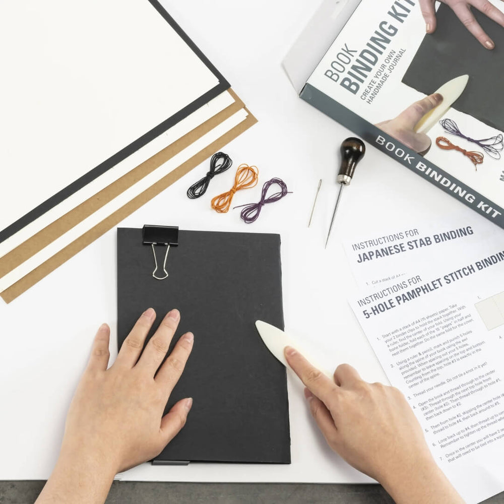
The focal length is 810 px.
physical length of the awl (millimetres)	106
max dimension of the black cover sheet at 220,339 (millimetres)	212
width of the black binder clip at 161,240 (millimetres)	31
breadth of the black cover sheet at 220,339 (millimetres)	145
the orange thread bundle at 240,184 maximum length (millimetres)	57
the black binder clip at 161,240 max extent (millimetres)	48
